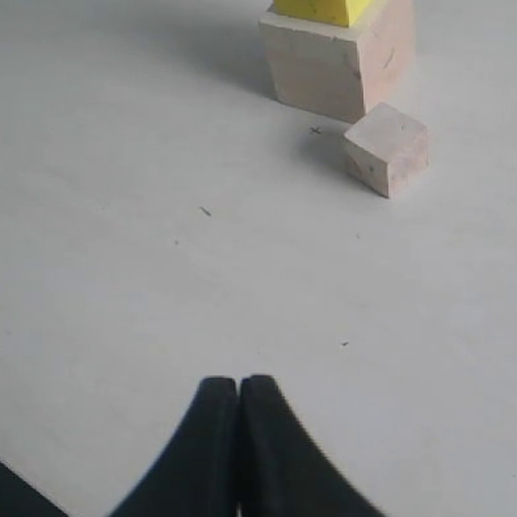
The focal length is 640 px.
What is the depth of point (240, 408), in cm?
10.2
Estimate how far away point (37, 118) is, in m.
0.60
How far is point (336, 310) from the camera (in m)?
0.41
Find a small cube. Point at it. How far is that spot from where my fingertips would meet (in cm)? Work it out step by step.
Where the fingertips would meet: pixel (238, 426), depth ≈ 12.0 cm
Small cube: pixel (389, 148), depth ≈ 41.8 cm
Ahead = object depth − fingertip depth = 41.8 − 12.0 = 29.8 cm
Right of the fingertips ≈ 10.1 cm
Down from the fingertips ≈ -9.6 cm
Straight-line distance = √(ahead² + right² + down²) = √(29.8² + 10.1² + (-9.6)²) = 32.9 cm
